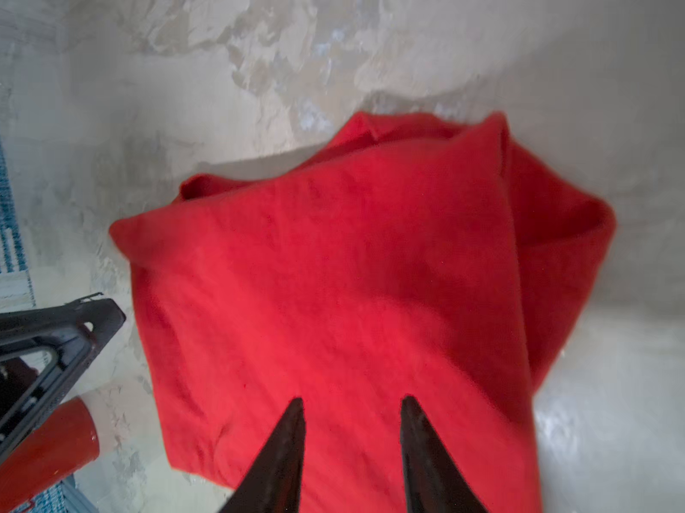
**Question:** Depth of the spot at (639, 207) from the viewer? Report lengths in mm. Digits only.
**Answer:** 96

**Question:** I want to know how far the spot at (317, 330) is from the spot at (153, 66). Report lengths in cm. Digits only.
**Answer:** 23.0

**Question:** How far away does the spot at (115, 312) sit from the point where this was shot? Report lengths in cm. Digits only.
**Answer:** 17.8

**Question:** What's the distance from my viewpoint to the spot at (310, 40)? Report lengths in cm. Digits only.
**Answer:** 15.2

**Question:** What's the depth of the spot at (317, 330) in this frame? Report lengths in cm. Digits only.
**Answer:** 15.1

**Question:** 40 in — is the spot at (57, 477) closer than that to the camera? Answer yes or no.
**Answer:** yes

